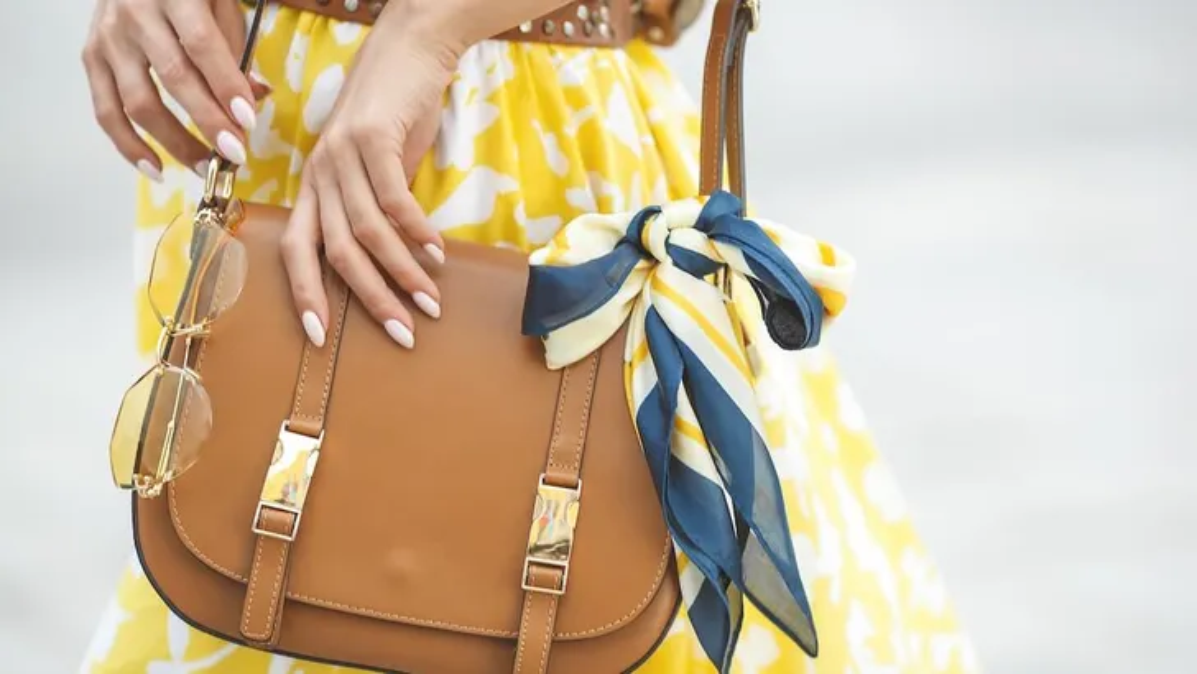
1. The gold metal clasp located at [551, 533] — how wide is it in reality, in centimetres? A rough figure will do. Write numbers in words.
Two centimetres
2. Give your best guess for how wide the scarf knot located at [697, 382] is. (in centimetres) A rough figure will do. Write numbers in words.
Thirteen centimetres
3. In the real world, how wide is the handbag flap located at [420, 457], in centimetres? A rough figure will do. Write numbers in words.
Twenty-two centimetres
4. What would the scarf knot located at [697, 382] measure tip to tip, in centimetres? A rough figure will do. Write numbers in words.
Twenty centimetres
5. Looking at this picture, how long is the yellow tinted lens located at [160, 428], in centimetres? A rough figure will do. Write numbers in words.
Five centimetres
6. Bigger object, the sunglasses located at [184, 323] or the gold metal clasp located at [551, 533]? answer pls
The sunglasses
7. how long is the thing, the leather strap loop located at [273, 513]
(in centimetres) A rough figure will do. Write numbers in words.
Sixteen centimetres
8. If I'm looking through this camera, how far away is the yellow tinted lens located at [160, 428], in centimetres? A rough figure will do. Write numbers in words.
One hundred one centimetres
